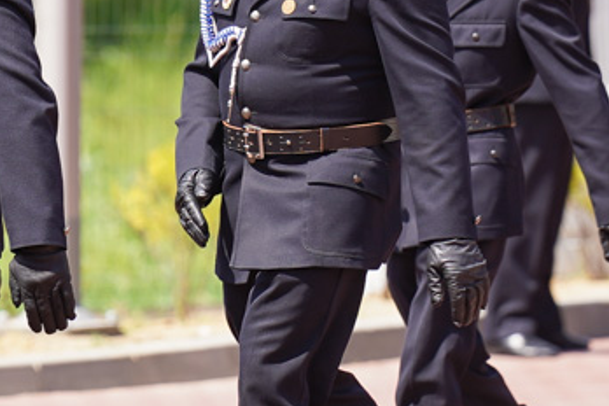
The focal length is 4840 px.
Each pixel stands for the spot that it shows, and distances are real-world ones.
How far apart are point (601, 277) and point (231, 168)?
11.7 meters

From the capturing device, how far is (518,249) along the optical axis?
20329mm

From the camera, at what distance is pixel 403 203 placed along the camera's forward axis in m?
13.3

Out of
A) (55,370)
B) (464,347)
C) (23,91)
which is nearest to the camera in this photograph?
(23,91)

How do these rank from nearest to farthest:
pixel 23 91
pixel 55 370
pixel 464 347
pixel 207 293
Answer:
pixel 23 91
pixel 464 347
pixel 55 370
pixel 207 293

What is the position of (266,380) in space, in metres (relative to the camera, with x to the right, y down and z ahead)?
(-0.09, 0.42, 11.46)

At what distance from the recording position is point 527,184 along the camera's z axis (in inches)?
779

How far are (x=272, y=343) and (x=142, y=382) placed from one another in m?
8.10

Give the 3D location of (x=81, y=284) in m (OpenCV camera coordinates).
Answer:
(-1.00, 0.36, 21.64)

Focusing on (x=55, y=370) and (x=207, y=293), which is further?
(x=207, y=293)

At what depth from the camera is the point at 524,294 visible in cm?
2036

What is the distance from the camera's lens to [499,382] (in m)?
13.4

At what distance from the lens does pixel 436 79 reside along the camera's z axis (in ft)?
37.7

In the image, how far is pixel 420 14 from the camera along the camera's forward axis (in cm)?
1156

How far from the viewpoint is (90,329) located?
2038cm

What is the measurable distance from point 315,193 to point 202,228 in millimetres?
595

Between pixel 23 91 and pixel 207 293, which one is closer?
pixel 23 91

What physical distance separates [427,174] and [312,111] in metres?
0.37

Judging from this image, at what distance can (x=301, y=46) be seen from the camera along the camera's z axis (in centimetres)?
1171

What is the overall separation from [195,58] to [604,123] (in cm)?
133

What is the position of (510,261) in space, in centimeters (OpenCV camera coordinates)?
(86, 25, 2028)

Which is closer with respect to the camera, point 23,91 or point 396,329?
point 23,91

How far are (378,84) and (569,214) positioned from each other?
11.7 m
